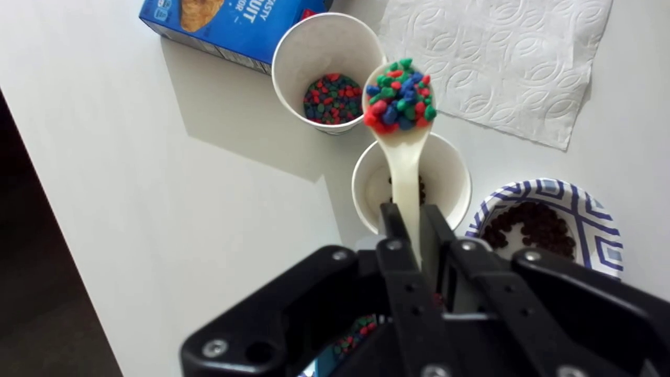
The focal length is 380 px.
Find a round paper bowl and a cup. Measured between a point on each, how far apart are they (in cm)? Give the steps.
Round paper bowl: at (599, 235), depth ≈ 36.6 cm
Cup: at (300, 61), depth ≈ 33.5 cm
Offset across the image ≈ 32.1 cm
Depth offset = 36.6 - 33.5 = 3.1 cm
Total distance = √(offset across the image² + depth offset²) = √(32.1² + 3.1²) = 32.2 cm
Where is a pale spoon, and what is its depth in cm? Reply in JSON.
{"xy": [405, 162], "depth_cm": 18.2}
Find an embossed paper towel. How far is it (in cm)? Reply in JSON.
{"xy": [497, 57], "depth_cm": 39.9}
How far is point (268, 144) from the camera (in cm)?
40.4
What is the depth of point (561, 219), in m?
0.386
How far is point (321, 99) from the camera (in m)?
0.382
